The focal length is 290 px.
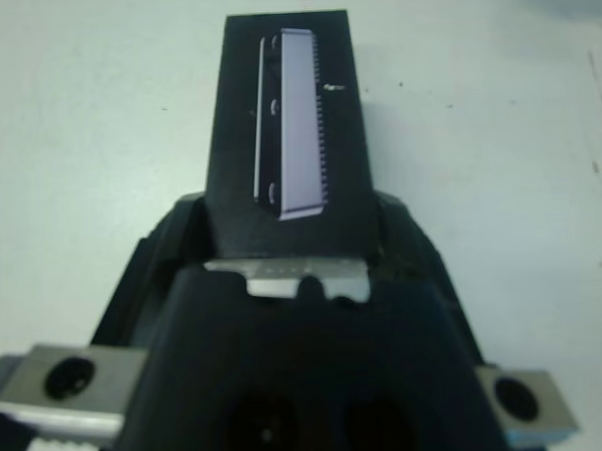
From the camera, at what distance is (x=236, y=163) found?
4.01 inches

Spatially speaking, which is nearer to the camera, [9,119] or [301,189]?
[301,189]

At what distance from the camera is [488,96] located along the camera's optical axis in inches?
7.12

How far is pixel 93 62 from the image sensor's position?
0.20 meters

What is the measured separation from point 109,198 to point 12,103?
111mm

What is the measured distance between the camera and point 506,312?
156 mm

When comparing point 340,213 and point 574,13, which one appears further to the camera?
point 574,13

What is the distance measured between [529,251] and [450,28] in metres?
0.15

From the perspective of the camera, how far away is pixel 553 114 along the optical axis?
17.7 cm

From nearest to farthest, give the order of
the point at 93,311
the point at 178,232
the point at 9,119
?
1. the point at 178,232
2. the point at 93,311
3. the point at 9,119

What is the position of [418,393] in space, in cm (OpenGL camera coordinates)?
(1.7, -2.4, -4.4)

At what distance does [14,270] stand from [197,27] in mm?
196

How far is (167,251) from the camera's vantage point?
0.245 ft

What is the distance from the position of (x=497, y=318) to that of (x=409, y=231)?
0.351 ft

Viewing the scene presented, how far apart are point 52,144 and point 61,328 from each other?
0.387 feet

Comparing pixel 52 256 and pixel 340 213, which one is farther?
pixel 52 256

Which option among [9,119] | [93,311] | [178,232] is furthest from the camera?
[9,119]

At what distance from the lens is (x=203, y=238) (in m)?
0.09

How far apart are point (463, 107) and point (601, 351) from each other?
0.15 meters

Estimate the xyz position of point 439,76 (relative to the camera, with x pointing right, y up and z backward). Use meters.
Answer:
(0.086, 0.092, -0.185)

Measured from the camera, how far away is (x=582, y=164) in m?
0.17

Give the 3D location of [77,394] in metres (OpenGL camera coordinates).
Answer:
(-0.036, -0.027, -0.045)

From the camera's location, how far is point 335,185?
0.10 m
